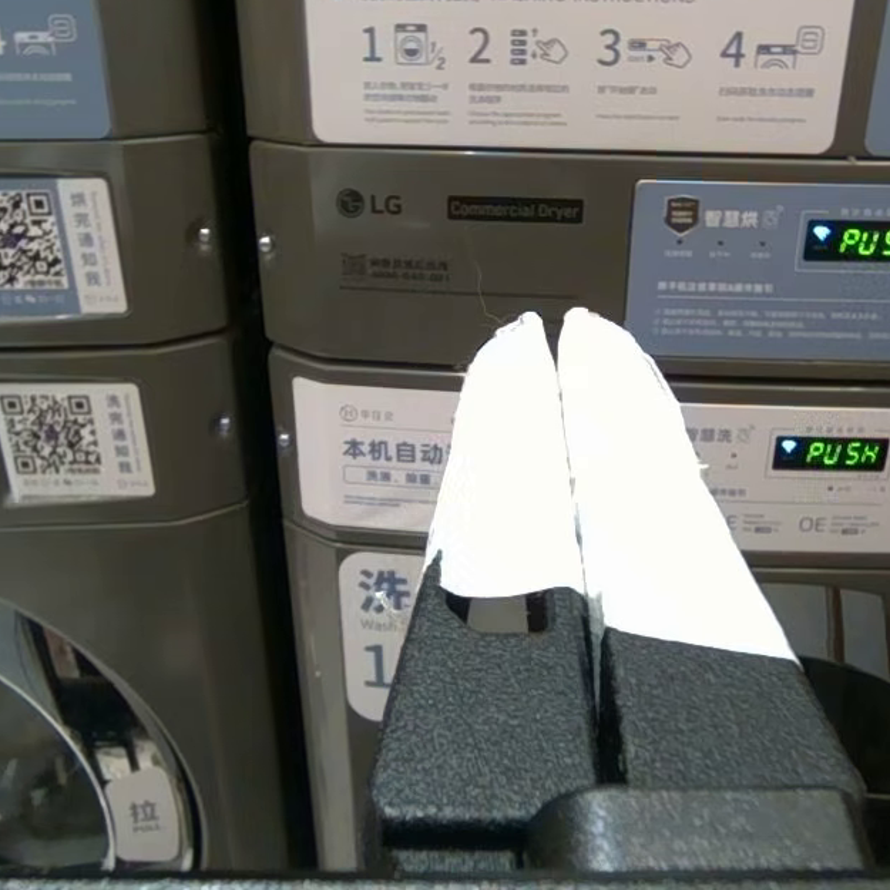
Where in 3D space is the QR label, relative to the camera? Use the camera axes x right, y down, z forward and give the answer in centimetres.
-27.3, 3.0, 61.9
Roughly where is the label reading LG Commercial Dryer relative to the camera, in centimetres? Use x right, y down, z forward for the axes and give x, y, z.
3.6, -17.2, 48.8
